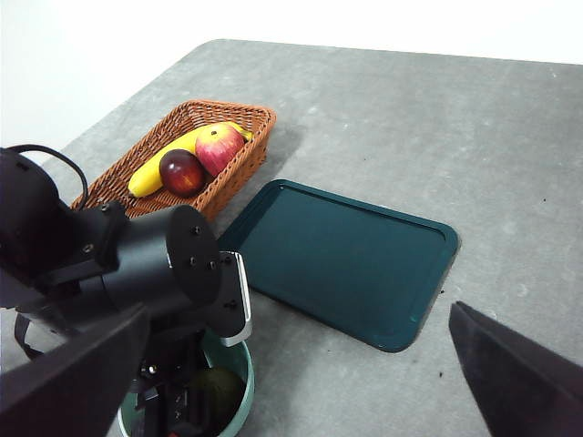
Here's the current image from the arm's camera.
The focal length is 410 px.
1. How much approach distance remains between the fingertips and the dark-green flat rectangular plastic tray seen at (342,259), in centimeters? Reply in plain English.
Looking down the gripper's axis, the fingertips are behind the dark-green flat rectangular plastic tray seen at (342,259) by 31.3 cm.
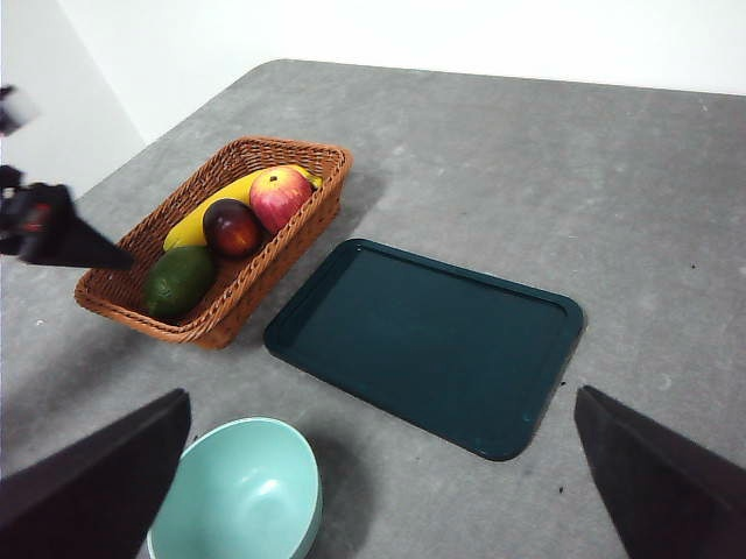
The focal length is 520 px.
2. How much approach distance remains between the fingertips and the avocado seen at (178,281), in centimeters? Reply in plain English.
Looking down the gripper's axis, the fingertips are behind the avocado seen at (178,281) by 37.9 cm.
